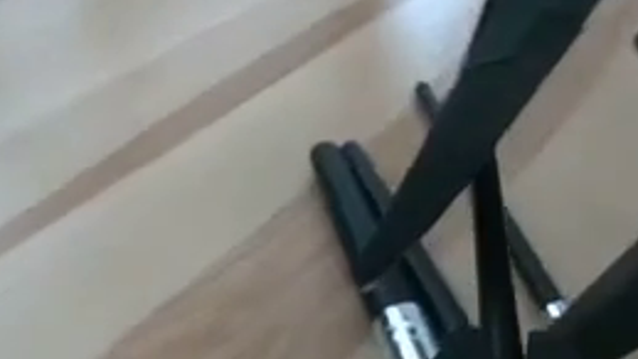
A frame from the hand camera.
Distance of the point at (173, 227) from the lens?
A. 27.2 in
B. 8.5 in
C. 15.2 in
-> B
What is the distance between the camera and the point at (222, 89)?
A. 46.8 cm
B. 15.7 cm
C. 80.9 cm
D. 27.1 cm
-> D
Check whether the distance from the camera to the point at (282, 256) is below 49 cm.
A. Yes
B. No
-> A
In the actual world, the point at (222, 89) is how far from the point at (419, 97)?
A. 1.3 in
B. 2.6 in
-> B
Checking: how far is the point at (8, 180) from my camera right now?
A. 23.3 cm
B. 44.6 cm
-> A
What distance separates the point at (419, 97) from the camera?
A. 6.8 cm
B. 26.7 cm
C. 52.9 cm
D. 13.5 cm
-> B
